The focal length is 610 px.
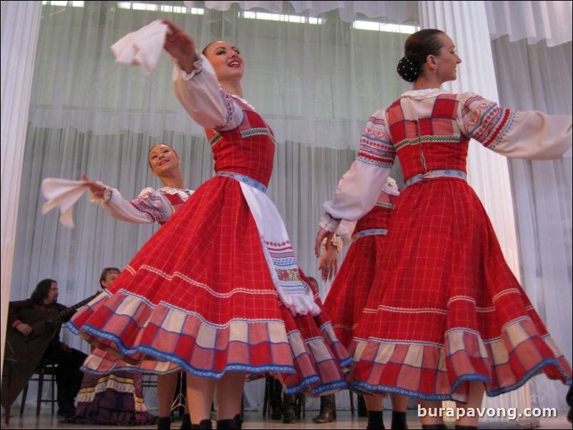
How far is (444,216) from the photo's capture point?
232cm

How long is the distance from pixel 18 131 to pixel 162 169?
131 cm

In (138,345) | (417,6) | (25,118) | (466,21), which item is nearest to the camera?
(138,345)

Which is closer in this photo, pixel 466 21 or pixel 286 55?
pixel 466 21

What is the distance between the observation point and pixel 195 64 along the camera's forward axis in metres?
2.04

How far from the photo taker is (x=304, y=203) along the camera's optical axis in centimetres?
662

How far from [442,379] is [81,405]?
3.26m

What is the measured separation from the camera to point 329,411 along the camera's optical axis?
491 cm

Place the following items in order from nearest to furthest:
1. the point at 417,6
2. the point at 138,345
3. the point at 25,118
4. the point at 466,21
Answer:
the point at 138,345 → the point at 25,118 → the point at 466,21 → the point at 417,6

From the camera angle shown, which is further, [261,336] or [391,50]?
[391,50]

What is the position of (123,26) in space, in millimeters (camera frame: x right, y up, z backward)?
(-1666, 1921, -6262)

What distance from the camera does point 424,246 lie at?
90.3 inches

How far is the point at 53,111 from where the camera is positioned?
19.7 ft

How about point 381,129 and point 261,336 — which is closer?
point 261,336

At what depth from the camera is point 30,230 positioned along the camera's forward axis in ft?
20.4

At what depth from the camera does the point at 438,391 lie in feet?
6.73

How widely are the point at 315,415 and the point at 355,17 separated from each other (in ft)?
12.0

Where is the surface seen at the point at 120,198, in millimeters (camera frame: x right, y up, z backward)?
(-715, 69, -2641)

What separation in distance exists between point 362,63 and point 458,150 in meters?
4.39

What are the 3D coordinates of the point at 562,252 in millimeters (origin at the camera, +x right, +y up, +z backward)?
(2658, -361, -5906)

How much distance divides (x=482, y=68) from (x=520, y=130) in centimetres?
191

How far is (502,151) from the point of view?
7.55ft

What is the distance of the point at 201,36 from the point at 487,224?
4.59 metres
